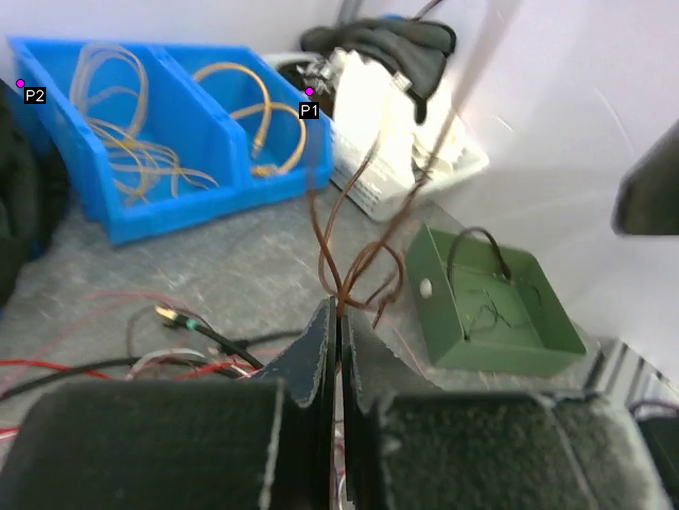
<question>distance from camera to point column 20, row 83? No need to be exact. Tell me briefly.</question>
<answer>The depth of point column 20, row 83 is 0.44 m.</answer>
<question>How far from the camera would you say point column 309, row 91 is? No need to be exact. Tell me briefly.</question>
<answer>The depth of point column 309, row 91 is 0.65 m.</answer>
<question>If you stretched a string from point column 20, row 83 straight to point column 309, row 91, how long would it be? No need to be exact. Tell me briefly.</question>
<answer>Going straight from point column 20, row 83 to point column 309, row 91 covers 0.37 m.</answer>
